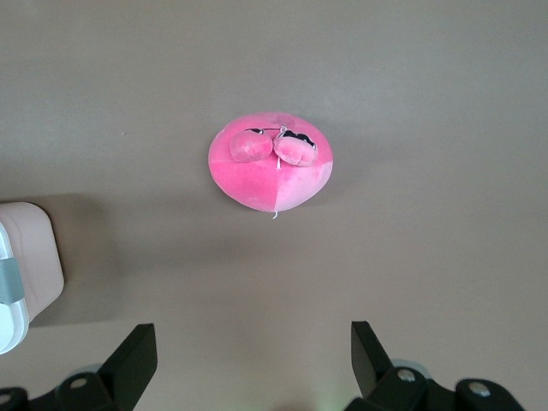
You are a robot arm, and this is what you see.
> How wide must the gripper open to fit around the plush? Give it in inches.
6.4
